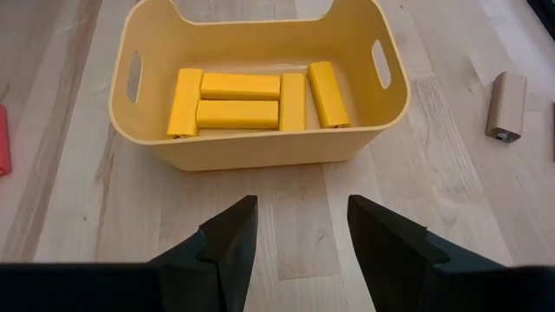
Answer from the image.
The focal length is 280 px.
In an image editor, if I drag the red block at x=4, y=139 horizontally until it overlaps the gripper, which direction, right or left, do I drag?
right
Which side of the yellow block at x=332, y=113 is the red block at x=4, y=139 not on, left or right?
right
